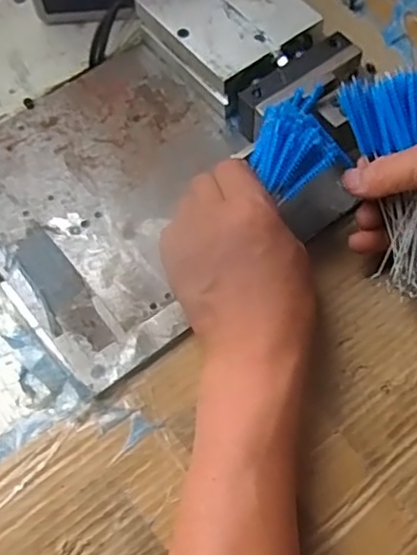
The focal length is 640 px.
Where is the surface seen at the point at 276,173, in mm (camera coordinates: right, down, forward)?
(42, -63, 390)

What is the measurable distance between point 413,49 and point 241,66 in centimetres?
15.6

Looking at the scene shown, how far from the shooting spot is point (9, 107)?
52.2 cm

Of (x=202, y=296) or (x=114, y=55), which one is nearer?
(x=202, y=296)

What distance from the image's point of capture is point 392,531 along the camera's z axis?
1.160ft

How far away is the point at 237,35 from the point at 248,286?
21.6 centimetres

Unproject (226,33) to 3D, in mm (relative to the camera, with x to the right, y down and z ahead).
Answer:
(14, -179, 480)

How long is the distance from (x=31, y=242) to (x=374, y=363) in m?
0.247

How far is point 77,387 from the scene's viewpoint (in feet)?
1.321

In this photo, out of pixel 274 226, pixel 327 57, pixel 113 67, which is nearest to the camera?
pixel 274 226

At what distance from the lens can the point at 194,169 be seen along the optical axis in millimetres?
473

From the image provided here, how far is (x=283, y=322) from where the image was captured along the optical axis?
360 mm

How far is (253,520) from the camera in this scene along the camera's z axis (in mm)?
309

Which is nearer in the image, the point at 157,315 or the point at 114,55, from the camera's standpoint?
the point at 157,315

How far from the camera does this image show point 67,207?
1.513 ft

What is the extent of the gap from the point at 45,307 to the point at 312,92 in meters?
0.231

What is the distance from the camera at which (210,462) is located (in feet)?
1.092

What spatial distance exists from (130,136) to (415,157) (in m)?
0.221

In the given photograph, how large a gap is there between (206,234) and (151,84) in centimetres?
19.3

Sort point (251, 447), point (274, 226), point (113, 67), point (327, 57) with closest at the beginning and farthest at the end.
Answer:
point (251, 447) → point (274, 226) → point (327, 57) → point (113, 67)

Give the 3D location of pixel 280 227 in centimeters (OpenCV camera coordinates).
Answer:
(4.2, -2.9, 37.0)

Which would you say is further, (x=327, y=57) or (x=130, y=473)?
(x=327, y=57)

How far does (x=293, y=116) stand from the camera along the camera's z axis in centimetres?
39.8
